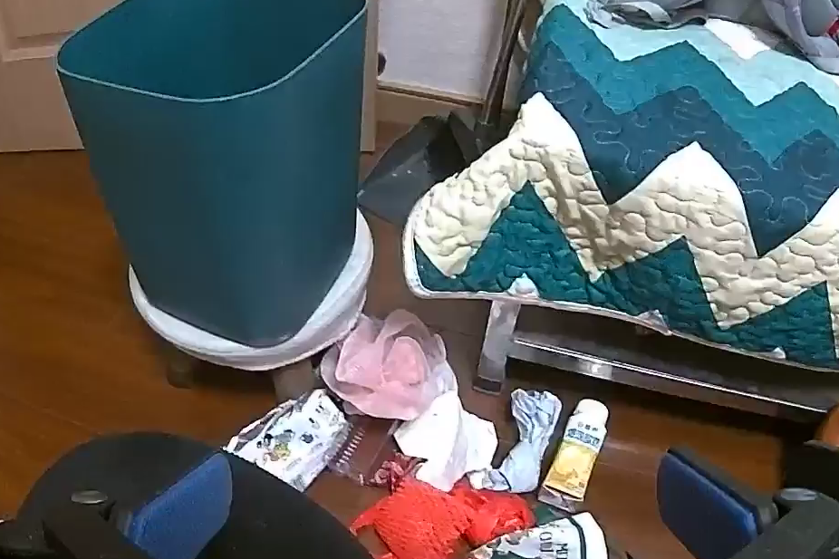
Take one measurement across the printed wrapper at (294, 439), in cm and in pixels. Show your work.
Actual span ~ 8.6 cm
Opposite edges: (268, 412), (324, 469)
Span in the image = sqrt((324 - 268)**2 + (469 - 412)**2) = 80 px
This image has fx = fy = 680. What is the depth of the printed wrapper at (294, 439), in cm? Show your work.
Depth = focal length * actual span / span in the image = 680 * 8.6 / 80 = 73.1 cm
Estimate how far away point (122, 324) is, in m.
0.830
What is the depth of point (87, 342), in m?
0.809
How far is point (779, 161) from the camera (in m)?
0.557
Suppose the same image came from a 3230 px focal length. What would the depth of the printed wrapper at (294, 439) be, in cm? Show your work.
Depth = focal length * actual span / span in the image = 3230 * 8.6 / 80 = 347.2 cm
